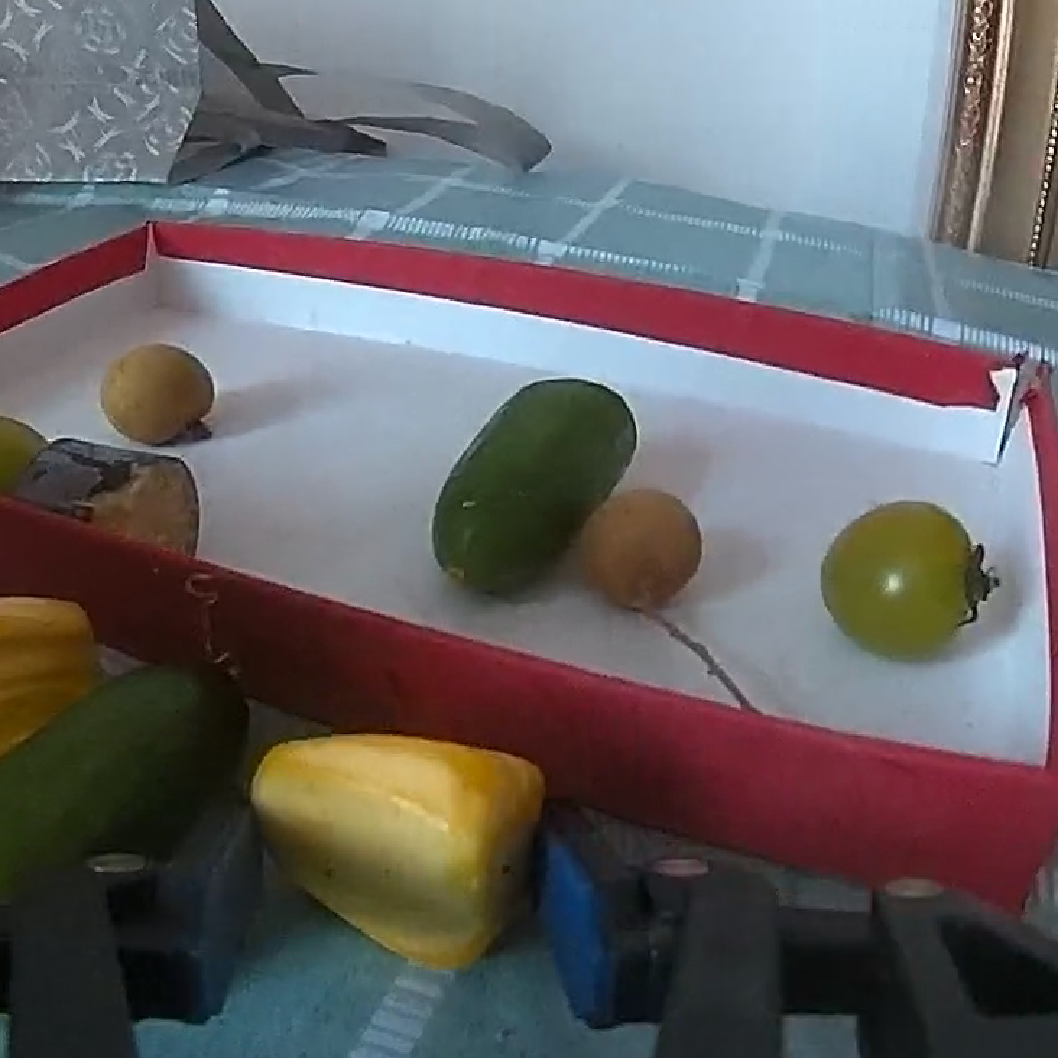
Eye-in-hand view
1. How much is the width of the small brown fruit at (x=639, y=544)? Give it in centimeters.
2.6cm
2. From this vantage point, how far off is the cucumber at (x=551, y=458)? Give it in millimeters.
244mm
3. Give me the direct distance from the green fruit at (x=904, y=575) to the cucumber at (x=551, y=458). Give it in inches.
3.3in
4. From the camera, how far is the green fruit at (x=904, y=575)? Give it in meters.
0.206m
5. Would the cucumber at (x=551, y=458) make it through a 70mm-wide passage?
yes
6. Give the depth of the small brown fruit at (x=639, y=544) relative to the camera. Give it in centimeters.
22.9cm
